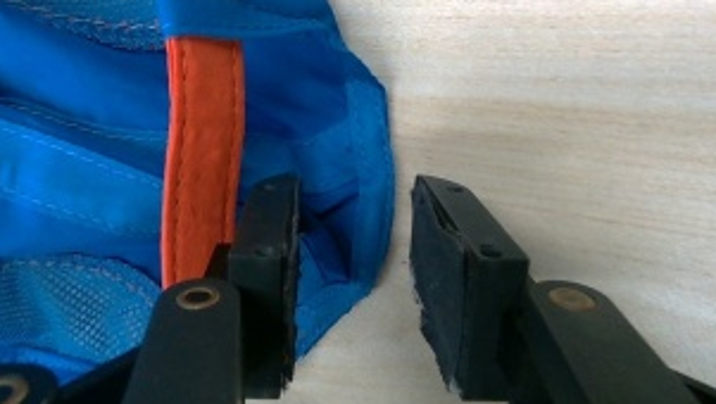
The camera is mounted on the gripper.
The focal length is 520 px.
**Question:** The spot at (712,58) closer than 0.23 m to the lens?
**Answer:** Yes.

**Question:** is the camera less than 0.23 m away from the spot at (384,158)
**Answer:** Yes.

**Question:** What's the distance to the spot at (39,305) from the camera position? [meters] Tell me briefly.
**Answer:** From the viewpoint of this photo, the spot at (39,305) is 0.140 m away.

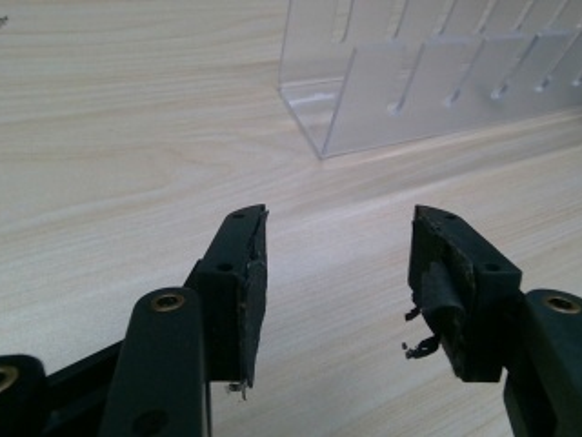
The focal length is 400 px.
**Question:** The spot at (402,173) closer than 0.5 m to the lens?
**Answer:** Yes.

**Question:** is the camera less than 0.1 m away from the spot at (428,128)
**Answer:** No.

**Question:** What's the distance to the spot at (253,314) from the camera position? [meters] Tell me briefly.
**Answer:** From the viewpoint of this photo, the spot at (253,314) is 0.086 m away.

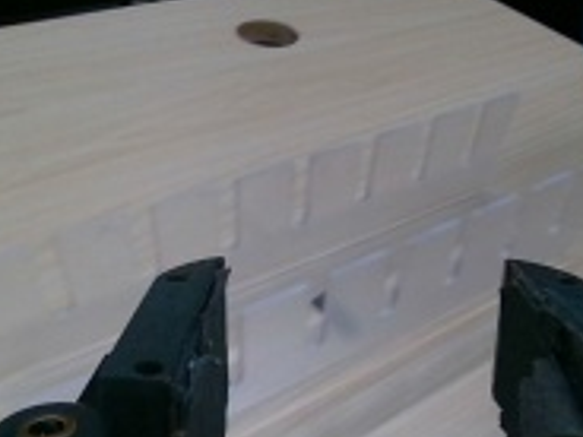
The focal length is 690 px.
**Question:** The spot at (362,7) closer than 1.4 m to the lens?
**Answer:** Yes.

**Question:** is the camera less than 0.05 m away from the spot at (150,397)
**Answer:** No.

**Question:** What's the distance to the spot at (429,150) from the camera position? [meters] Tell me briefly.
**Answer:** From the viewpoint of this photo, the spot at (429,150) is 0.357 m away.

